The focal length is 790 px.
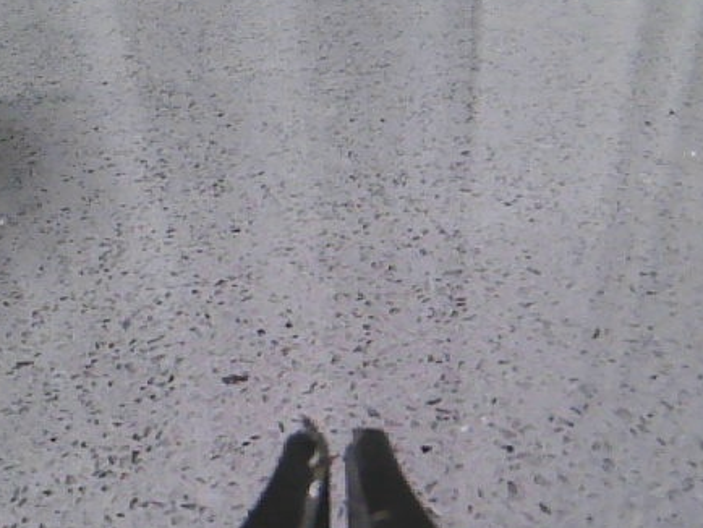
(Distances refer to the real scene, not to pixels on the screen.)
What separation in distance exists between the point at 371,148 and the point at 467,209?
5.3cm

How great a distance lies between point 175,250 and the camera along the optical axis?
238 mm

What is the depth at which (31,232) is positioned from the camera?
249mm

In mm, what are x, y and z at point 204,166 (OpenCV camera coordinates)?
(-52, -35, 279)

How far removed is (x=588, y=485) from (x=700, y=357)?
50mm

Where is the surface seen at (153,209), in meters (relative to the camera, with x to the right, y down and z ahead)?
(-0.065, -0.018, 0.256)

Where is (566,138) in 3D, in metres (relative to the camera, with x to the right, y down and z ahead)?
(0.076, -0.044, 0.284)

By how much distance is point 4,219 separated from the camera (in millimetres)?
256

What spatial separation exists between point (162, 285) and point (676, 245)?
14.6 cm

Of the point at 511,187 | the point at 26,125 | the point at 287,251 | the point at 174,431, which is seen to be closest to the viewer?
the point at 174,431

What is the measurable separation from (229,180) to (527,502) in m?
0.15

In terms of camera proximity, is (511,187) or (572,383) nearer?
(572,383)

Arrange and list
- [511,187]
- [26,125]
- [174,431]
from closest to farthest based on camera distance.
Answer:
[174,431], [511,187], [26,125]

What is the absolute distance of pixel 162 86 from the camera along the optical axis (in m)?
0.34

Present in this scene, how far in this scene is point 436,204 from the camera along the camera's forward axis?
0.25 metres

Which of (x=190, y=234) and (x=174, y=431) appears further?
(x=190, y=234)

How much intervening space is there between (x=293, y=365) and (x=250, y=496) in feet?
0.13

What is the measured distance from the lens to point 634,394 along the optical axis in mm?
183

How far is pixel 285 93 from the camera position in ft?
1.07

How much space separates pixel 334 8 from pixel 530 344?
0.26 metres

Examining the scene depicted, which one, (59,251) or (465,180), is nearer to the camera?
(59,251)

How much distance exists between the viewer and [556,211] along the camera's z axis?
0.25 meters

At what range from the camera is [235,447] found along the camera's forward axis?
0.17 metres
